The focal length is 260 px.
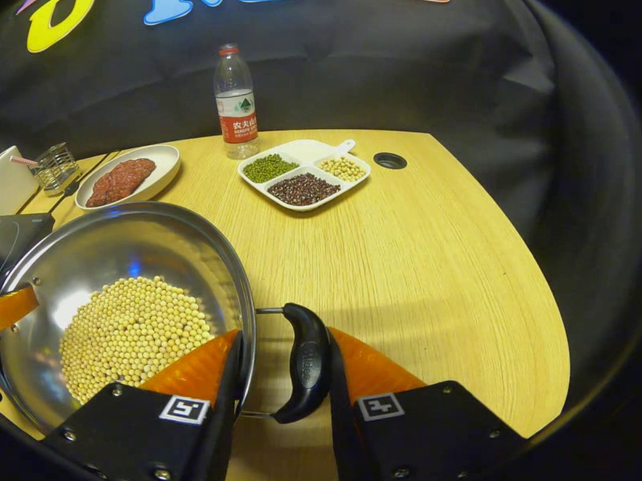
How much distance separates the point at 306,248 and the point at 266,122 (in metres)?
0.37

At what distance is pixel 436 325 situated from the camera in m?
0.20

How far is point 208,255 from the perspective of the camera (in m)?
0.18

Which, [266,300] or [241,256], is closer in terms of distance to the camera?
[266,300]

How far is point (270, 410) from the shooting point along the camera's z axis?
0.468 feet

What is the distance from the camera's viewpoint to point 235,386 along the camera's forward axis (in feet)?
0.29

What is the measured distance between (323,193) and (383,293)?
15.6 cm

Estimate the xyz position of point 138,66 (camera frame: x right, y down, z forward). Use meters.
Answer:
(-0.365, -0.422, 0.317)

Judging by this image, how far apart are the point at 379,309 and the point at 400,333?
0.03 metres

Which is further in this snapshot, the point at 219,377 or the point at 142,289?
the point at 142,289

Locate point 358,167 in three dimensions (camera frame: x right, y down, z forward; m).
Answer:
(0.055, -0.115, 0.350)

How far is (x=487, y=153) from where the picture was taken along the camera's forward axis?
488mm

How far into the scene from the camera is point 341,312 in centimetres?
20.7

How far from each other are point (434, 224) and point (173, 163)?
418 millimetres

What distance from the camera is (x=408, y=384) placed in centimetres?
8.5

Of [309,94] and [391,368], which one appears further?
[309,94]

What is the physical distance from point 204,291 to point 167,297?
0.138 feet

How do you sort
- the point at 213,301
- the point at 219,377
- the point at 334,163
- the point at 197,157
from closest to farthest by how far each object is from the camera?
1. the point at 219,377
2. the point at 213,301
3. the point at 334,163
4. the point at 197,157

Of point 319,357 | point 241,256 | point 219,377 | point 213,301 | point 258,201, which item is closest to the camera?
point 219,377

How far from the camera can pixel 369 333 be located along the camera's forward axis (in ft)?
0.63

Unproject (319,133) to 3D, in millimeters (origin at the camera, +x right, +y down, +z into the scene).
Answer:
(4, -241, 474)

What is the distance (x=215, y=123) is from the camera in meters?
0.46

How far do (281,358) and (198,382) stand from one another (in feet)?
0.34
